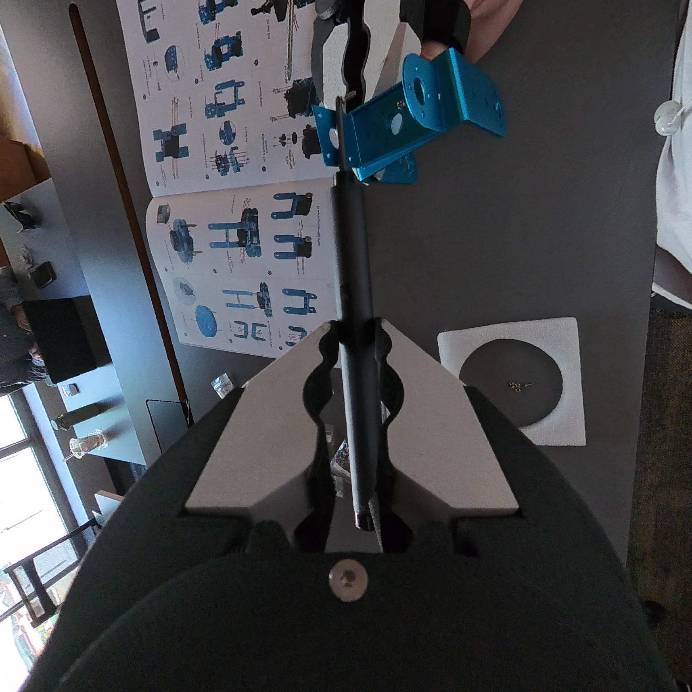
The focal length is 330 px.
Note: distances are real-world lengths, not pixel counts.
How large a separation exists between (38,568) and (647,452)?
129.43 inches

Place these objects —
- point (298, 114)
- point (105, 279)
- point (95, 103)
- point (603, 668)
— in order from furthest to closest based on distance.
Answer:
point (105, 279)
point (95, 103)
point (298, 114)
point (603, 668)

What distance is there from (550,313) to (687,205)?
0.108m

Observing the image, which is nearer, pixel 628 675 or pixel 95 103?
pixel 628 675

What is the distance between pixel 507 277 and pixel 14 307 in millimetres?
2159

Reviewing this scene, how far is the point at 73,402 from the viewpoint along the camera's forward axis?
1.690m

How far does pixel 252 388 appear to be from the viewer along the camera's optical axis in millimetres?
96

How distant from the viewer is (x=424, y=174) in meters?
0.297

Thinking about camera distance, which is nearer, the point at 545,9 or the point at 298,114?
the point at 545,9

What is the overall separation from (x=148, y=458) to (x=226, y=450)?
700 millimetres

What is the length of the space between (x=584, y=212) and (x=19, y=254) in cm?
209.0

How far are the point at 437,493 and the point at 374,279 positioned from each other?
29.7cm

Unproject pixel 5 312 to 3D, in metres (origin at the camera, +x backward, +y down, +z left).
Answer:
(-1.637, -0.157, 1.622)

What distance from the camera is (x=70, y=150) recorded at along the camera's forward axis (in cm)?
50.7

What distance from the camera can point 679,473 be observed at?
1140 mm

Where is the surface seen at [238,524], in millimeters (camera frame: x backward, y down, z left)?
(-62, 34, 20)

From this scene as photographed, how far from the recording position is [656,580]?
49.84 inches

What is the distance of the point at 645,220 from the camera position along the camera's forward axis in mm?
235

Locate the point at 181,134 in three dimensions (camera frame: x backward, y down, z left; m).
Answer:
(-0.404, -0.252, 0.194)

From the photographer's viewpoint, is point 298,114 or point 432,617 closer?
point 432,617

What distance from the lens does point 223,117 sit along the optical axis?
14.68 inches

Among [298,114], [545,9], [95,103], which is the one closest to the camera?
[545,9]

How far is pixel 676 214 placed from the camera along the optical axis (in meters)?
0.224
